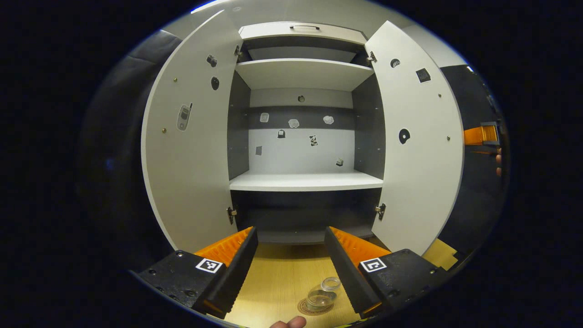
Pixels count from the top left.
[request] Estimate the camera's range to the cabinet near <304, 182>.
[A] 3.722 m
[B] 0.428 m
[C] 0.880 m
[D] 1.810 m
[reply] B
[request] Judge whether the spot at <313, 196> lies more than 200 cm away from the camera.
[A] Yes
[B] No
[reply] B
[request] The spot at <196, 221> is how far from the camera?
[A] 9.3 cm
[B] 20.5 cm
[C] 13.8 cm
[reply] B
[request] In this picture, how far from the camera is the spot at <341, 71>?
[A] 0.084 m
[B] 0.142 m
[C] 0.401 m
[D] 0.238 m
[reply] C
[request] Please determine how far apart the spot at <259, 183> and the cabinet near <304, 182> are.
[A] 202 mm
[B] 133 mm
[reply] B
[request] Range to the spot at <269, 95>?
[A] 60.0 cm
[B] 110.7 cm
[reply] A
